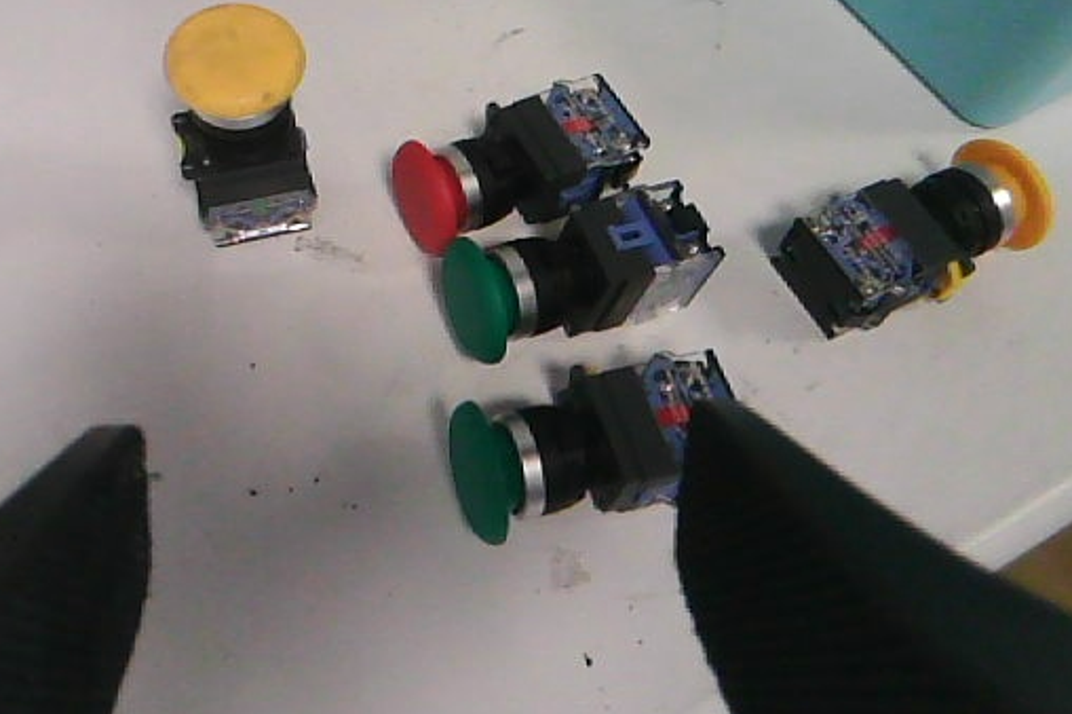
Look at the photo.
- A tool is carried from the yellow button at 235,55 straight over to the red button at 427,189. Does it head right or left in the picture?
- Right.
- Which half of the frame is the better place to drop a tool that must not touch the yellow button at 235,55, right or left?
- Right.
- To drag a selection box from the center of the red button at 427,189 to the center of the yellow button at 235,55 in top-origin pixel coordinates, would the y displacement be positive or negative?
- Negative.
